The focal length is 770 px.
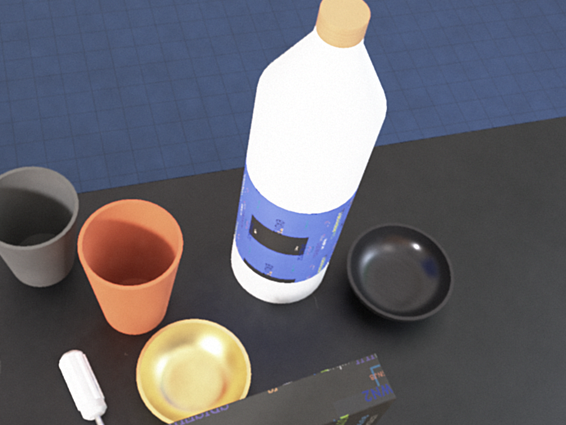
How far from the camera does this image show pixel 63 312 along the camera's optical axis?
660 millimetres

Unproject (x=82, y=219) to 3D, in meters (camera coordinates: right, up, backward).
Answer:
(-0.186, -0.006, -0.711)

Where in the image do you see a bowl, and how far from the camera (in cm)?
(400, 272), 72.1 cm

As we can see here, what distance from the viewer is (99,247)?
617 millimetres

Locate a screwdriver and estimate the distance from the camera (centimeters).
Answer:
(85, 391), 60.7 centimeters

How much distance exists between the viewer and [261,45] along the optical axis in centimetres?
170.4

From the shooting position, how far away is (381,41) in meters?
1.76

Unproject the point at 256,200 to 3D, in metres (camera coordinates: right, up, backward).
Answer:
(-0.020, 0.009, -0.579)

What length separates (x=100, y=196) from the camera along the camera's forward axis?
28.58 inches

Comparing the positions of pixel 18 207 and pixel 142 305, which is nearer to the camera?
pixel 142 305

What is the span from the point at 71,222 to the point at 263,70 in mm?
1112

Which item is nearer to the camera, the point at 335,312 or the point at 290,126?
the point at 290,126

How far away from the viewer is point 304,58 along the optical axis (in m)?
0.48

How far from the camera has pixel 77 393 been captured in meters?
0.61

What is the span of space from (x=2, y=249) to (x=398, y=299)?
1.134ft

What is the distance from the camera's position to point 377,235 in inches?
28.43

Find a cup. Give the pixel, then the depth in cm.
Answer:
[31, 221], 67.7 cm

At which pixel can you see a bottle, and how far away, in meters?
(306,154), 0.502 meters

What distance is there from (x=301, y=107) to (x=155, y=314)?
0.788 ft

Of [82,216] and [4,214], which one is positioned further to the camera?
[82,216]

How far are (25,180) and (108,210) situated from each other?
9.3 cm
